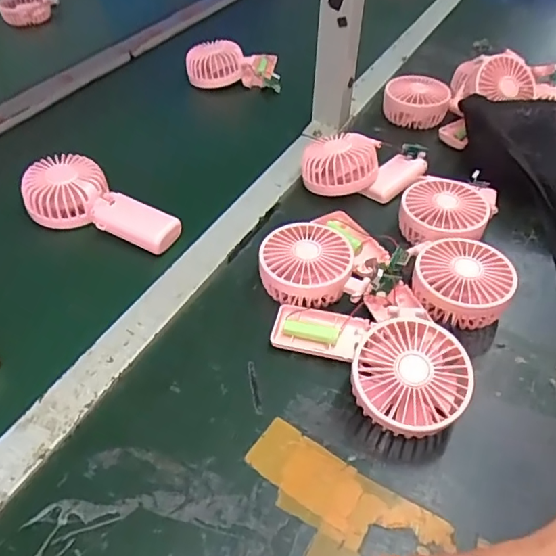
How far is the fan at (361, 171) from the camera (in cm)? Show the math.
Opposite edges: (302, 158), (424, 173)
Physical span ≈ 14.7 cm
Span in pixels = √((424 − 302)² + (173 − 158)²) = 123 px
Focal length ≈ 520 px
Distance = focal length × physical span ÷ span in pixels = 520 × 14.7 ÷ 123 = 62.1 cm
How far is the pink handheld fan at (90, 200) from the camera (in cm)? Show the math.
Opposite edges: (21, 181), (181, 222)
Physical span ≈ 17.3 cm
Span in pixels = √((181 − 21)² + (222 − 181)²) = 165 px
Distance = focal length × physical span ÷ span in pixels = 520 × 17.3 ÷ 165 = 54.5 cm
